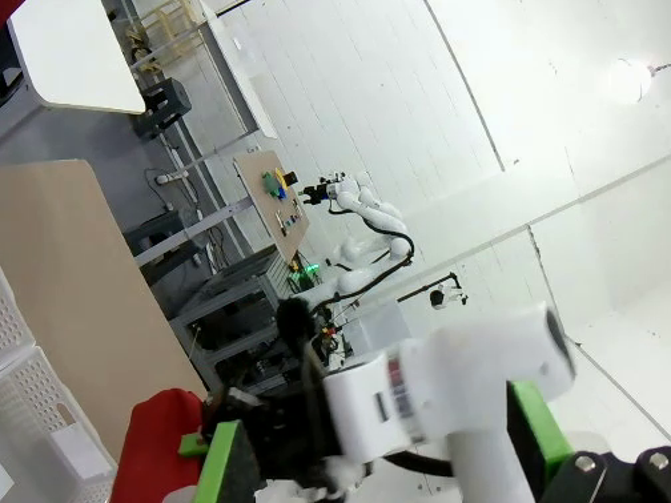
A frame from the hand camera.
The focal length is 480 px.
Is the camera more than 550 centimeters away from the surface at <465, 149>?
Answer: nope
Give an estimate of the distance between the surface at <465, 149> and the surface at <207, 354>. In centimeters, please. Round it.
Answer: 271 centimeters
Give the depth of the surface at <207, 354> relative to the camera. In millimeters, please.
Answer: 2807 millimeters
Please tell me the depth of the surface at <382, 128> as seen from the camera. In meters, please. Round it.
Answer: 4.07 meters
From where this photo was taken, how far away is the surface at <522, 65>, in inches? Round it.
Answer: 147 inches
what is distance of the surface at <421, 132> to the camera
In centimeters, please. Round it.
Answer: 404 centimeters
